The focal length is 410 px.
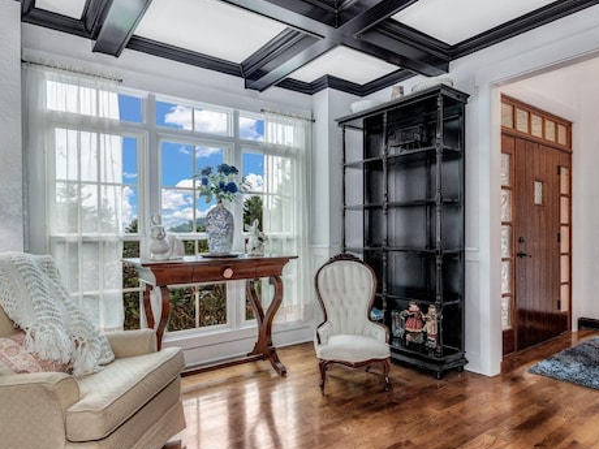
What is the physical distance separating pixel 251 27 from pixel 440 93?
5.10 feet

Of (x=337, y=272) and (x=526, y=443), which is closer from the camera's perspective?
(x=526, y=443)

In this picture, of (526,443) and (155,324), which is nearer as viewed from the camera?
(526,443)

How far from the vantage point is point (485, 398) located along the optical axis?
2732 millimetres

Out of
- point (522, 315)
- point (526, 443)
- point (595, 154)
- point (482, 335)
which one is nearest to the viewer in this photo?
point (526, 443)

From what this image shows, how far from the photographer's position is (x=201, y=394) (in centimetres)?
306

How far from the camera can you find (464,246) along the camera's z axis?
339cm

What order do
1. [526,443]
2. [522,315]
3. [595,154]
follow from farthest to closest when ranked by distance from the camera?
[595,154] → [522,315] → [526,443]

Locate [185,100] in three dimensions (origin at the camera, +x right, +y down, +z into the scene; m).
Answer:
(-1.00, -1.10, 3.84)

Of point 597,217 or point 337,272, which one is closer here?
point 337,272

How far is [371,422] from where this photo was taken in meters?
2.47

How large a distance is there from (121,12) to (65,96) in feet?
2.82

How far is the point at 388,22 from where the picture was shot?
301 cm

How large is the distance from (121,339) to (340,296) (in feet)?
5.49

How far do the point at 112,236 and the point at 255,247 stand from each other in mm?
1111

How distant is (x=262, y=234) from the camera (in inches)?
145

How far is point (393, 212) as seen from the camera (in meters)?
4.00

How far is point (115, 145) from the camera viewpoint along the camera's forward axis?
11.1 ft

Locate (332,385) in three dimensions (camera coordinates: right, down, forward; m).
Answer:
(0.27, 1.28, 3.13)

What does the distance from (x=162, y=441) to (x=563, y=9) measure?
3691mm

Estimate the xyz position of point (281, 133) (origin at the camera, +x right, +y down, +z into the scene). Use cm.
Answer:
(-16, -94, 430)

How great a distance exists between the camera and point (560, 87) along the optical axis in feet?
14.3

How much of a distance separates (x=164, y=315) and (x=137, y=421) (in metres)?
1.06
